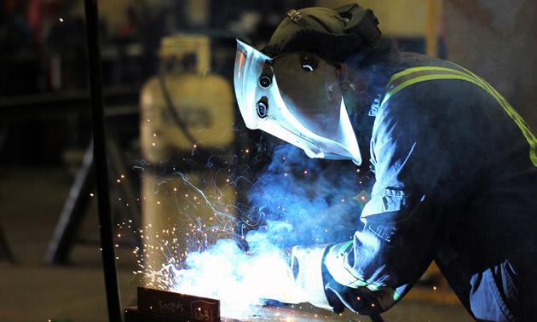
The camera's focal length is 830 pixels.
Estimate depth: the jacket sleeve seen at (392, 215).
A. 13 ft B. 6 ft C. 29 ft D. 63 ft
B
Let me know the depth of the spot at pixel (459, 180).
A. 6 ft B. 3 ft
A
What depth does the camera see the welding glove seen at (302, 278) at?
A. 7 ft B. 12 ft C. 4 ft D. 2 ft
A
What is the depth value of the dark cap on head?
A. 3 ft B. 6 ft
B
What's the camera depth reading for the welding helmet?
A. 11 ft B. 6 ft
B
